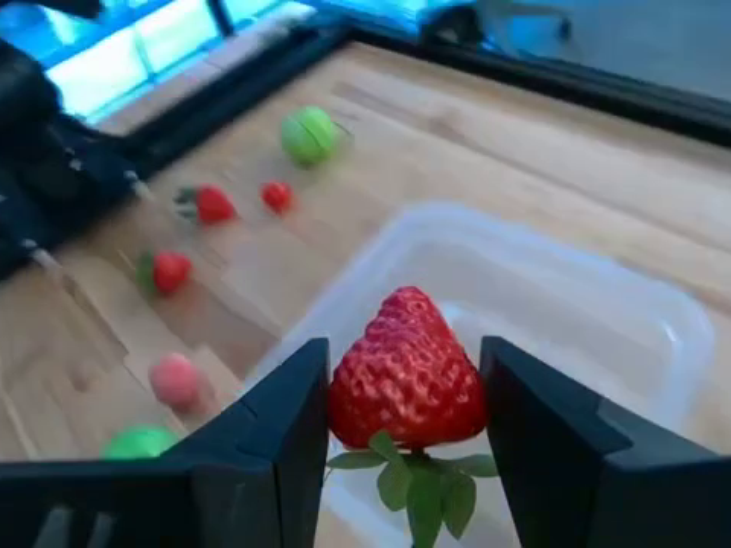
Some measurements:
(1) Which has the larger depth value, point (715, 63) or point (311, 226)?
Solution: point (715, 63)
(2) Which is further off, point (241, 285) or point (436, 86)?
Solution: point (436, 86)
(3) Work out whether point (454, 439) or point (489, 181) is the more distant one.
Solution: point (489, 181)
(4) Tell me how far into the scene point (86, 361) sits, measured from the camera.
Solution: 368 mm
